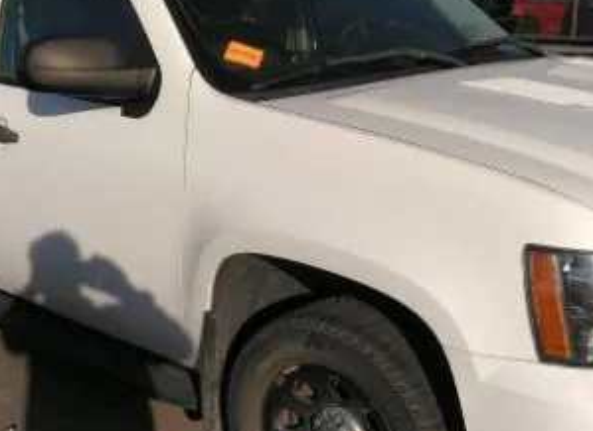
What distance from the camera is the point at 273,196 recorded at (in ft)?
9.87

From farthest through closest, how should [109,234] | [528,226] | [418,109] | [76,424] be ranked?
[76,424]
[109,234]
[418,109]
[528,226]

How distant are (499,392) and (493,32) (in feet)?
6.61

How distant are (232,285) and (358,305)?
48cm

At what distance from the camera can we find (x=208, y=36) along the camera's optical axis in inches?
136

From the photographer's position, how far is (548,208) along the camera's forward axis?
2495 millimetres

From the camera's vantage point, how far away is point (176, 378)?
352cm

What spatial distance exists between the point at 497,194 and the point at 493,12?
16863mm

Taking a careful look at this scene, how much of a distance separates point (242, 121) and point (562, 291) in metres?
1.09

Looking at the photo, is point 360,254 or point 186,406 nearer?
point 360,254

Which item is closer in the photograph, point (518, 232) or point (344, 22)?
point (518, 232)

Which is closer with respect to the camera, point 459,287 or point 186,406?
point 459,287

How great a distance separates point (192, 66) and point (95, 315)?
101 centimetres

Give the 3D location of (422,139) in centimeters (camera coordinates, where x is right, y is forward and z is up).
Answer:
(32, 278, 20)

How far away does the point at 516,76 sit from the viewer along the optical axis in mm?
3585

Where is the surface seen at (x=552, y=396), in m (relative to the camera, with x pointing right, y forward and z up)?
(0.60, 2.51, -0.43)

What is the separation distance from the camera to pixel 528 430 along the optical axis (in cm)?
256

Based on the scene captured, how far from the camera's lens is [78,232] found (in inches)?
146

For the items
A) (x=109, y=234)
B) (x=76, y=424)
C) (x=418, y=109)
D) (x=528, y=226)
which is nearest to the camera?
(x=528, y=226)

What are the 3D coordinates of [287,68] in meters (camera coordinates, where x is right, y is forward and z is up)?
(-0.03, 3.46, 0.47)

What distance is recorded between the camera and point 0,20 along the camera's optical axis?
406cm

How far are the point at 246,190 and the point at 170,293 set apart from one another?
540mm

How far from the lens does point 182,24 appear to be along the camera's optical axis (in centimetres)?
343
